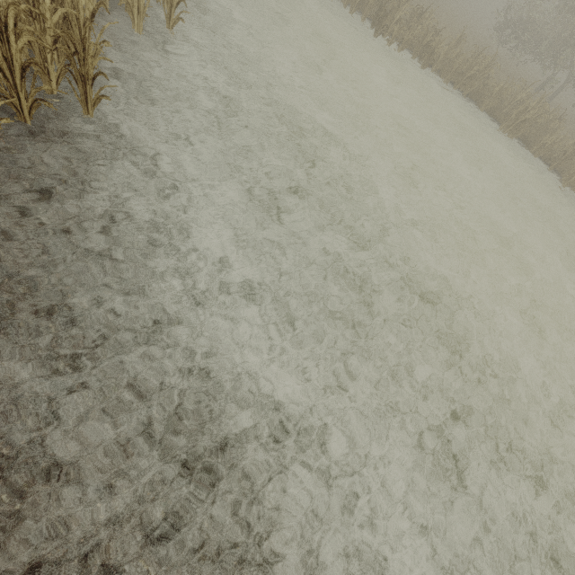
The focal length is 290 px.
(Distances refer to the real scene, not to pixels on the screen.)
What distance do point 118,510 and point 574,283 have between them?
14.7 meters

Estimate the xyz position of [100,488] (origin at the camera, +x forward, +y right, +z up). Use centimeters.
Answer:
(273, -178, -191)

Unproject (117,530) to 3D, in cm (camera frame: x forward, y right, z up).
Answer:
(265, -157, -224)

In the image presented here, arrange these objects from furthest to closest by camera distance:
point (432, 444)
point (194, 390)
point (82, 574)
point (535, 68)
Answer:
point (535, 68)
point (432, 444)
point (194, 390)
point (82, 574)

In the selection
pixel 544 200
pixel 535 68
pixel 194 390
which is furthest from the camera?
pixel 535 68

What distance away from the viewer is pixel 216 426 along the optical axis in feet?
11.2

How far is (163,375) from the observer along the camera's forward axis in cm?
343

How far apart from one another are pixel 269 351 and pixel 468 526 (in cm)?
384

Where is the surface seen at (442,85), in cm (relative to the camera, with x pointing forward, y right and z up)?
(1552, 837, 1089)

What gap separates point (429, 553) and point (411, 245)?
19.2 ft

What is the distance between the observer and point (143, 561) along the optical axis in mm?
2631

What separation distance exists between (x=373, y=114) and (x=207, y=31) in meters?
5.92

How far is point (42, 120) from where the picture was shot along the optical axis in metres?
4.35

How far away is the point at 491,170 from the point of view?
42.7 feet

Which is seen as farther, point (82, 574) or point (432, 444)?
point (432, 444)

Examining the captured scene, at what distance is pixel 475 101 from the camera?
16.4 m

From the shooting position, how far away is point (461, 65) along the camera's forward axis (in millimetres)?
14797

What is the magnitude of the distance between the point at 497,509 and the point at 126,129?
873 cm

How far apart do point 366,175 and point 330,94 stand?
3.71 meters

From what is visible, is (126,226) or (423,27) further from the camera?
(423,27)

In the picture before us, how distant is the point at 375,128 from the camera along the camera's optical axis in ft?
32.4

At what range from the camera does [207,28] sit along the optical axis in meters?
7.98
